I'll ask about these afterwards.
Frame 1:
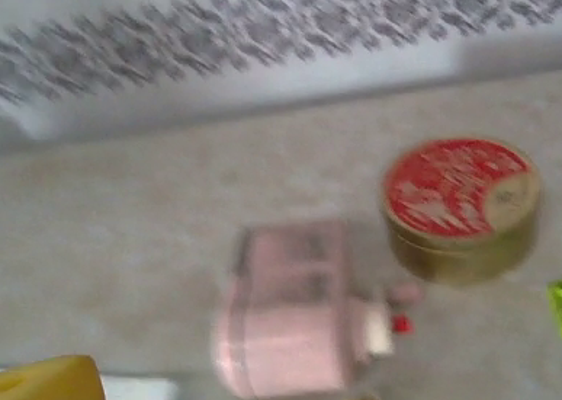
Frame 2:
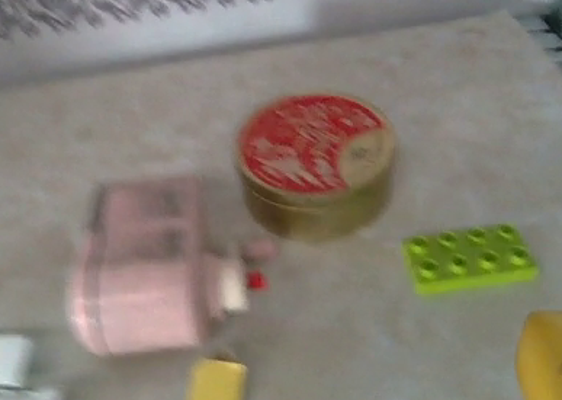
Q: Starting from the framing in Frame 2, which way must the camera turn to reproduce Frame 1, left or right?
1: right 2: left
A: 2
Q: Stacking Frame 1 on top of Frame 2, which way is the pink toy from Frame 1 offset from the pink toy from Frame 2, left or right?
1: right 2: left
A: 1
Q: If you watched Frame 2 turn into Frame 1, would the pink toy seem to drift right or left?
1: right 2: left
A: 1
